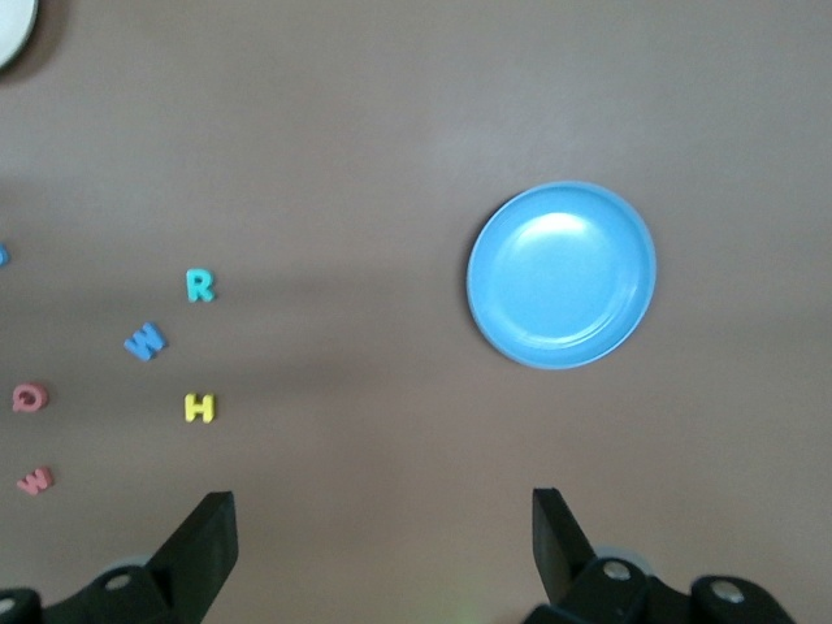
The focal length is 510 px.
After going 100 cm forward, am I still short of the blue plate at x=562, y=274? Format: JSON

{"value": false}

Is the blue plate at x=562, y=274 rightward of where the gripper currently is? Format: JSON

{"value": true}

